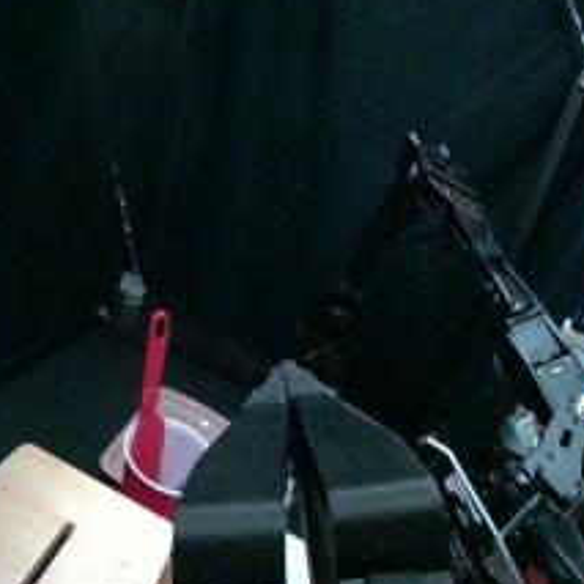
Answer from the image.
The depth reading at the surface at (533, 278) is 94.9 cm.
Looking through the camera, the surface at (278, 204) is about 96.5 cm away.
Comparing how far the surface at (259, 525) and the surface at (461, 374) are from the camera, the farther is the surface at (461, 374).
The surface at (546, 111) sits 88.8 cm from the camera.
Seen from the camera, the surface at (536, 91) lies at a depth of 88.4 cm.
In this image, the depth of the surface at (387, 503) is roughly 7.5 cm.
